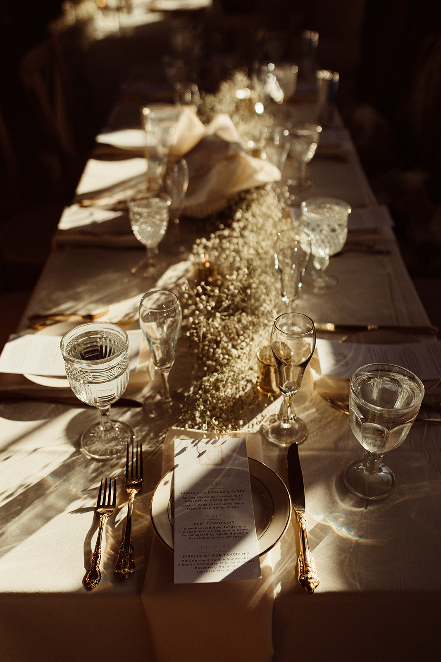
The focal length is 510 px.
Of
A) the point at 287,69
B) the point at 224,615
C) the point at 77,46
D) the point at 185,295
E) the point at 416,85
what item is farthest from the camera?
the point at 77,46

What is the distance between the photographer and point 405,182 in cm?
312

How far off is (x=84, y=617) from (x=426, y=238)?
8.55 feet

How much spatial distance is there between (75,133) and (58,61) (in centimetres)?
71

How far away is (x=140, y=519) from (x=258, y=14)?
5195 millimetres

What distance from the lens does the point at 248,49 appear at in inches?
149

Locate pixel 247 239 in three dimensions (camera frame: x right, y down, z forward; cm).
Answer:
(9, -30, 167)

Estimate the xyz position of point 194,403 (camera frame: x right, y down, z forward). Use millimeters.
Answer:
(-58, 162, 1155)

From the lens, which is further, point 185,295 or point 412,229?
point 412,229

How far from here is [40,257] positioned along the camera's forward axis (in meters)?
2.48

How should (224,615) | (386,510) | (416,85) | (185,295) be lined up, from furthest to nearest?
(416,85), (185,295), (386,510), (224,615)

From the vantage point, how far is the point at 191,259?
1.72 meters

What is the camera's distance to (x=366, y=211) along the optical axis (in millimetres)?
1903

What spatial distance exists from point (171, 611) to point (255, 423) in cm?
43

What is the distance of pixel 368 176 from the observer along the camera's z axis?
148 inches

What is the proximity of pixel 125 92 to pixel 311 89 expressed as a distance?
3.81ft

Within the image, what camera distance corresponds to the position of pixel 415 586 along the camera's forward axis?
2.76 ft

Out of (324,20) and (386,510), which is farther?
(324,20)

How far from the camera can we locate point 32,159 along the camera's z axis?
495cm

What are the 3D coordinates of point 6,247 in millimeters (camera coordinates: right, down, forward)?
(-1053, -410, 2525)

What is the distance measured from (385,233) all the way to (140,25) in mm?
3764

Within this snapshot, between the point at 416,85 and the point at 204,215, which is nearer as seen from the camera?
the point at 204,215

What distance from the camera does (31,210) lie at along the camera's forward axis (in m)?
2.82
